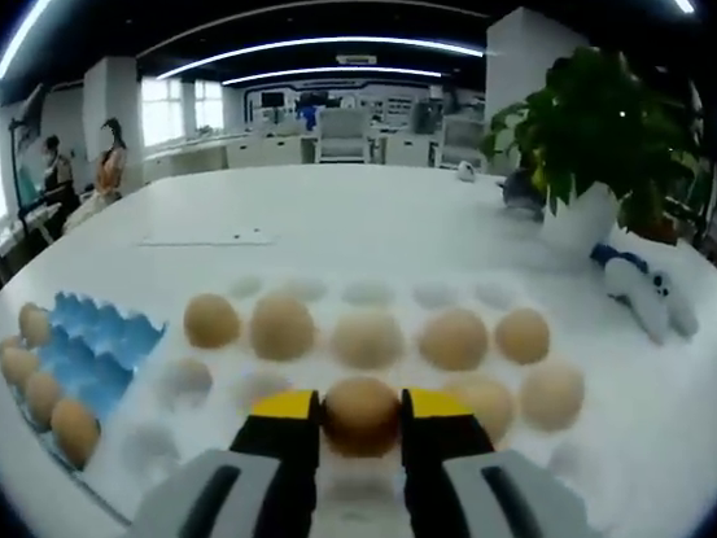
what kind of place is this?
an office or lab-like room

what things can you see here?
there are brown eggs, a white tray, a blue tray, a potted plant, a small plush-looking toy, some chairs and a couple of figures in the background.

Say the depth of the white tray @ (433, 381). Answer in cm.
13.6 centimeters

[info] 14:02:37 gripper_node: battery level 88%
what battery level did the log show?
the log showed a battery level of 88%.

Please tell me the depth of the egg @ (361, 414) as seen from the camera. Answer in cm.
9.9 centimeters

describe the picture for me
a gripper with yellow-tipped fingers is holding a brown egg above a white tray of eggs, with a blue tray on the left and a leafy plant on the right.

